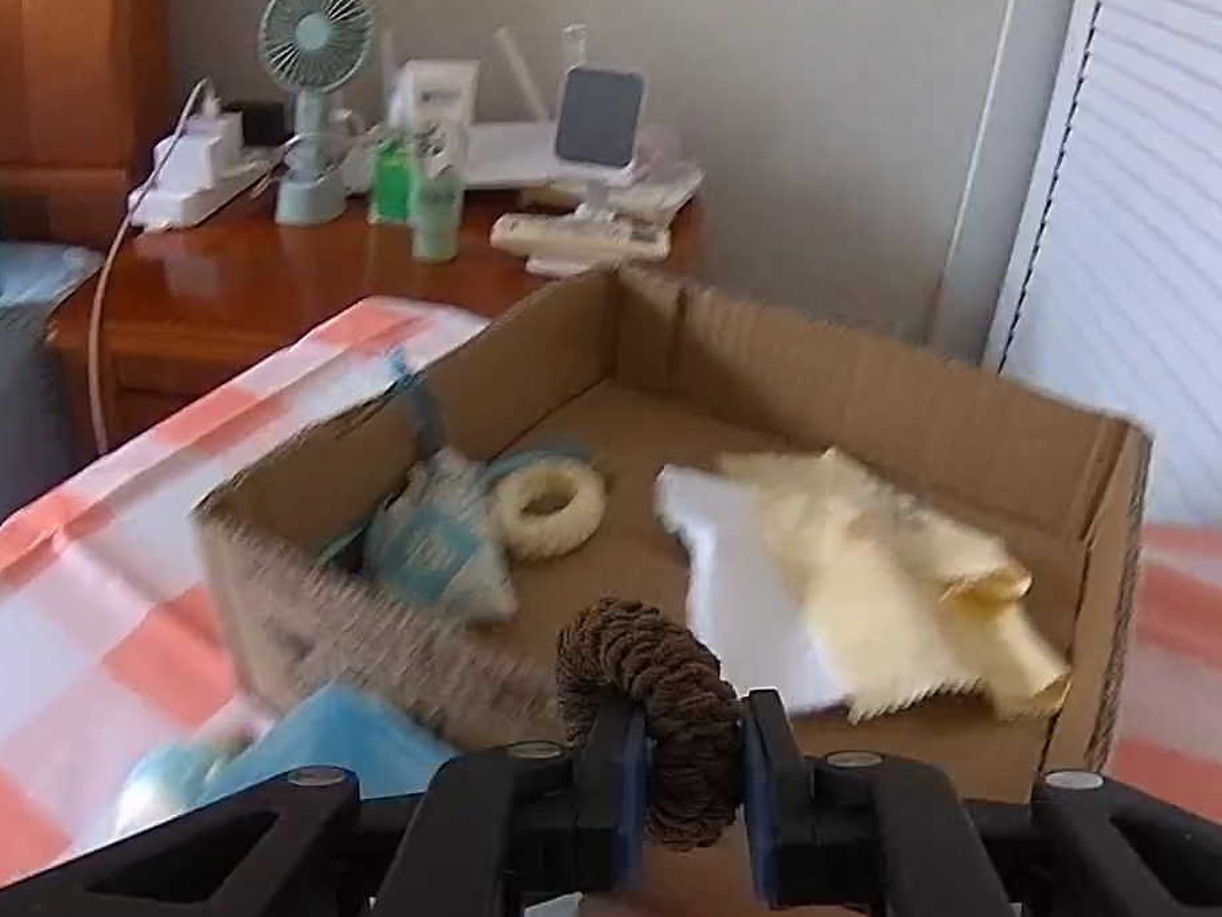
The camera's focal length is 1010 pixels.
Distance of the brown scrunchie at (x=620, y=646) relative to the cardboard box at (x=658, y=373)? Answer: 342 millimeters
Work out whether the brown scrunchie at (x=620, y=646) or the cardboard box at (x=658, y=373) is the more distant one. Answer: The cardboard box
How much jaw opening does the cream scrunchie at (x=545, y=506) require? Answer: 42 millimeters
